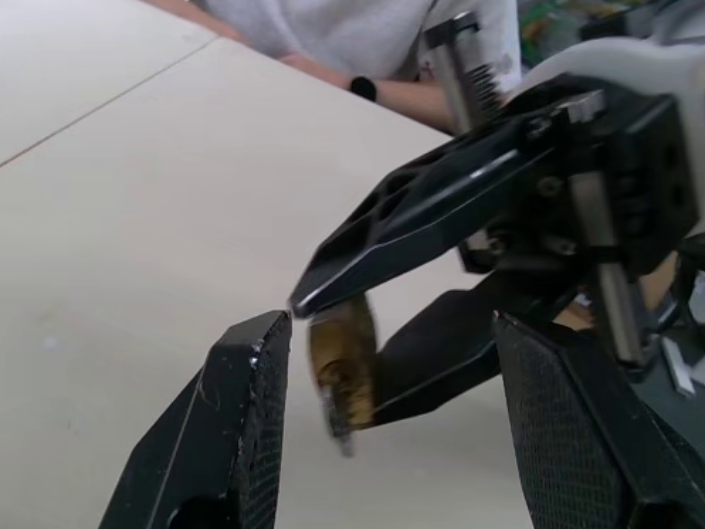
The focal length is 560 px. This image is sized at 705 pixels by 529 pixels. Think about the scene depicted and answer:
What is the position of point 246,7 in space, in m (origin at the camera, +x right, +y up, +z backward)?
(-0.135, 0.326, -0.713)

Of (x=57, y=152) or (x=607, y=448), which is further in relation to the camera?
(x=57, y=152)

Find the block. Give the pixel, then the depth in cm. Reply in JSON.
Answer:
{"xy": [345, 355], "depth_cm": 11.1}

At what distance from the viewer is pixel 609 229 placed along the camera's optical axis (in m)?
0.129

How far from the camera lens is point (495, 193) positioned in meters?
0.127

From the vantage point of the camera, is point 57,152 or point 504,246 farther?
point 57,152

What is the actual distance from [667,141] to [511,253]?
1.74 inches

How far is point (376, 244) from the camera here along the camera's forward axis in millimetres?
114

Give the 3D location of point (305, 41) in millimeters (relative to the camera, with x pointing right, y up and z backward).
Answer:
(-62, 294, -745)

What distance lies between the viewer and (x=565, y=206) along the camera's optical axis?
13.5 cm

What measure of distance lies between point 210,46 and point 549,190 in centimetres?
56.1

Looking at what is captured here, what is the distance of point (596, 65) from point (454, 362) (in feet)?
0.271

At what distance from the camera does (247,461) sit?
0.214ft

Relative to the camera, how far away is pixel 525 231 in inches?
5.78

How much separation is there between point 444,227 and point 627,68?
6.3 centimetres

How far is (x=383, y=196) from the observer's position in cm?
12.8

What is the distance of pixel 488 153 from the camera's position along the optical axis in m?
0.128

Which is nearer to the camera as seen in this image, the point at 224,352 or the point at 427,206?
the point at 224,352

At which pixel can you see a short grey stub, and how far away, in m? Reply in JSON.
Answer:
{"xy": [338, 427], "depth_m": 0.118}
